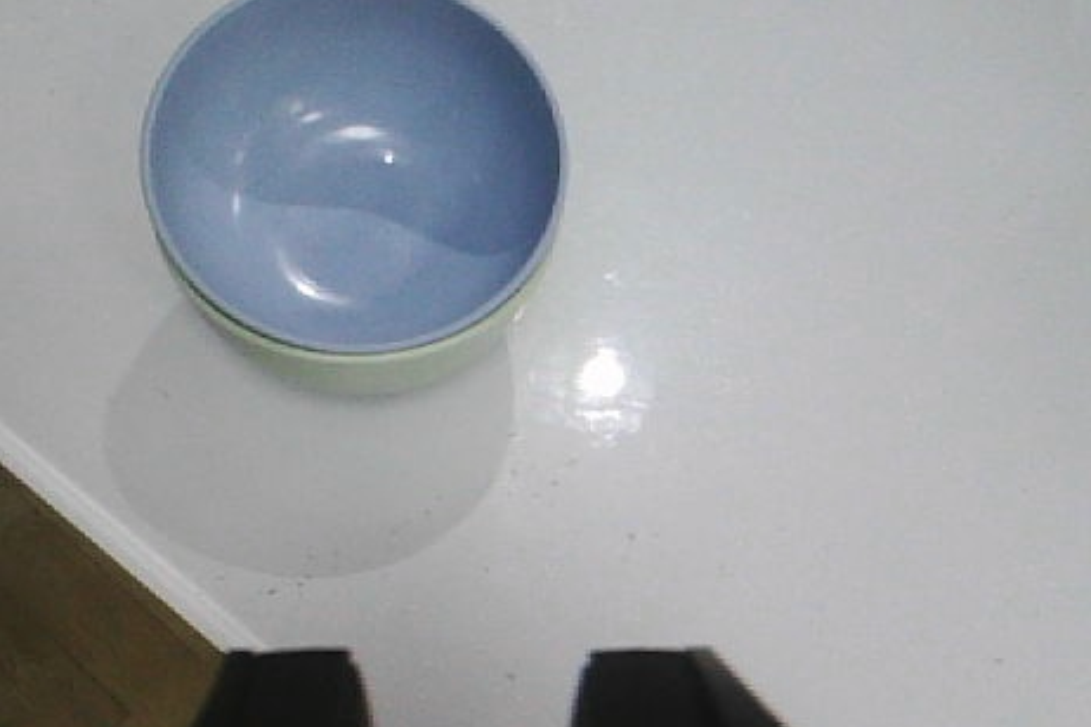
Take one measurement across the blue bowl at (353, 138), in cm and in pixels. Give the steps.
True span: about 13.3 cm
Edges: (142, 162), (560, 162)
Apparent span = 560 - 142 = 418 px
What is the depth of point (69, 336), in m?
0.419
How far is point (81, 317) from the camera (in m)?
0.423
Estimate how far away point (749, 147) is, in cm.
48.0
